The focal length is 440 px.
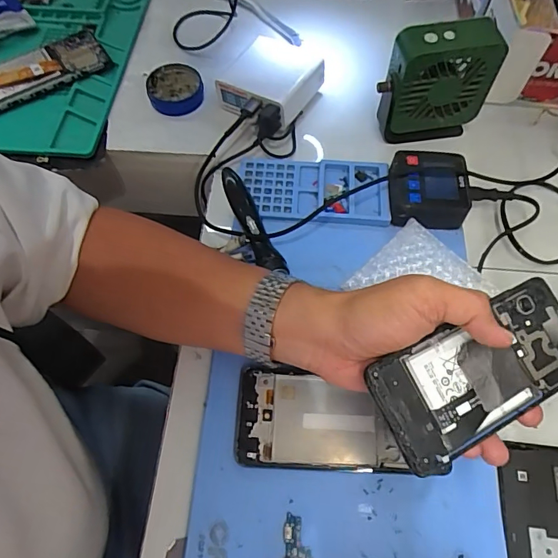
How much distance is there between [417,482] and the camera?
0.324m

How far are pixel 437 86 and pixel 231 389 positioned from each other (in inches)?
13.16

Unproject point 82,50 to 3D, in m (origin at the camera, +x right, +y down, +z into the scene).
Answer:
(-0.233, -0.270, 0.528)

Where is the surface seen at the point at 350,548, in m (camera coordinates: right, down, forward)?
(0.049, 0.187, 0.306)

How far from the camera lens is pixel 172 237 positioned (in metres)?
0.366

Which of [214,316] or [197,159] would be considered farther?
[197,159]

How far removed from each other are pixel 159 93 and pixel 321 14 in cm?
28.7

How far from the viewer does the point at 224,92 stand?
471mm

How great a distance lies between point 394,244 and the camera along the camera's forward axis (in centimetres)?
39.3

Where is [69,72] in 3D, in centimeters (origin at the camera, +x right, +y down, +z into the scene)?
(-24.1, -23.8, 51.3)

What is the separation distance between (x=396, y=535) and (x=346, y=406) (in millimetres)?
93

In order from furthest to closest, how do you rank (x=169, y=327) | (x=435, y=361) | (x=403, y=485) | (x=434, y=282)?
(x=169, y=327), (x=403, y=485), (x=435, y=361), (x=434, y=282)

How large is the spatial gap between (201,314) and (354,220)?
6.82 inches

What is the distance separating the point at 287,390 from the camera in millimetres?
349

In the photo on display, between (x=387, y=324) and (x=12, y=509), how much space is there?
11.27 inches

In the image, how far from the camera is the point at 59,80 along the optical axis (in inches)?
20.03

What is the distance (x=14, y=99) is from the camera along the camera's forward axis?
495 millimetres

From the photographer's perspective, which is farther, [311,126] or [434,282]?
[311,126]

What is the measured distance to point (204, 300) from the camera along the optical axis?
12.92 inches

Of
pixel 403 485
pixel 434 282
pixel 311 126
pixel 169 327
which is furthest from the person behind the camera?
pixel 311 126

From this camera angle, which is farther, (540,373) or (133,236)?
(133,236)

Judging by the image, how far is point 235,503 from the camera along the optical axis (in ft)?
1.046
